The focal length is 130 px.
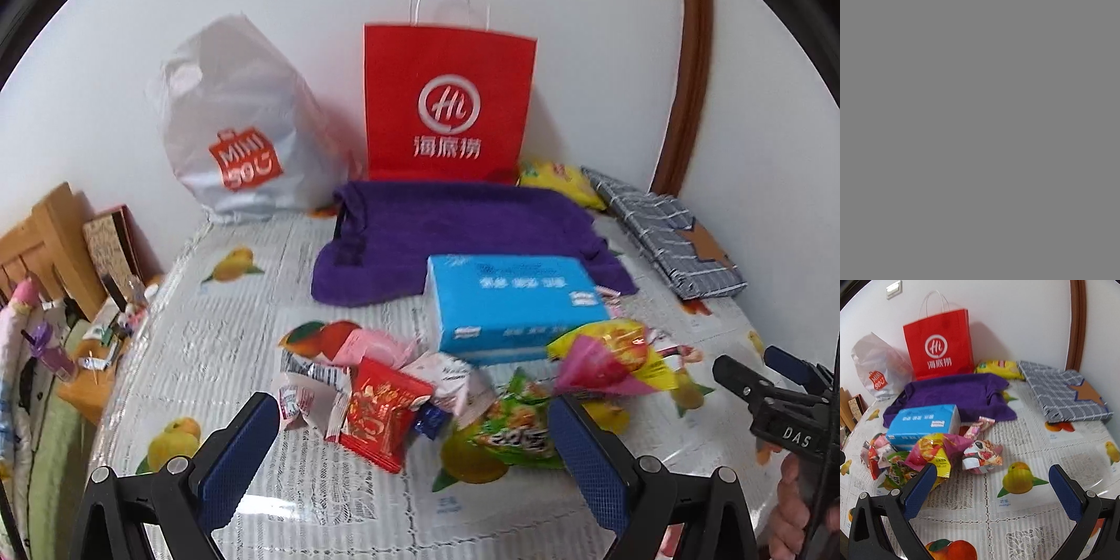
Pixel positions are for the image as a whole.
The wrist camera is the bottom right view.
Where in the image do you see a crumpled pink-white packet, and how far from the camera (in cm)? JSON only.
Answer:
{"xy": [982, 455], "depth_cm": 17.4}

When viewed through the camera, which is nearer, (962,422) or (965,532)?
(965,532)

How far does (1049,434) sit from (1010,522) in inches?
7.64

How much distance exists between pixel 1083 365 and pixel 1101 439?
39.1 cm

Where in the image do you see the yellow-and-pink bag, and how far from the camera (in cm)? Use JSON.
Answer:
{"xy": [934, 454], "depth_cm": 17.0}

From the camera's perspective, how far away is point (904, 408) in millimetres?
392

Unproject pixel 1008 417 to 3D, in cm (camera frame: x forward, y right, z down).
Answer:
(30.5, 6.7, -0.5)

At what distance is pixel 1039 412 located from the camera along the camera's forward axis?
1.037 feet

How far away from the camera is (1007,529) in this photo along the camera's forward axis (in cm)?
13.7

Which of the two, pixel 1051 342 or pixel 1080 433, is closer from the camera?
pixel 1080 433

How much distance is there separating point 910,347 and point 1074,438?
0.574m

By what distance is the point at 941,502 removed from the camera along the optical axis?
0.178m

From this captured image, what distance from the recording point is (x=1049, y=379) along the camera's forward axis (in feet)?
1.378

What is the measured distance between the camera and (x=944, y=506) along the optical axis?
172mm

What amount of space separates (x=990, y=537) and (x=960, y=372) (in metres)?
0.468

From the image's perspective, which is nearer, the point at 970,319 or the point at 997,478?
the point at 997,478

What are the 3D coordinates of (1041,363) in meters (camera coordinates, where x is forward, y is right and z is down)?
(0.528, 0.275, -0.267)

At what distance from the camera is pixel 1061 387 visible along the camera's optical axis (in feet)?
1.232

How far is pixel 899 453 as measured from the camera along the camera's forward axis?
21.2 cm
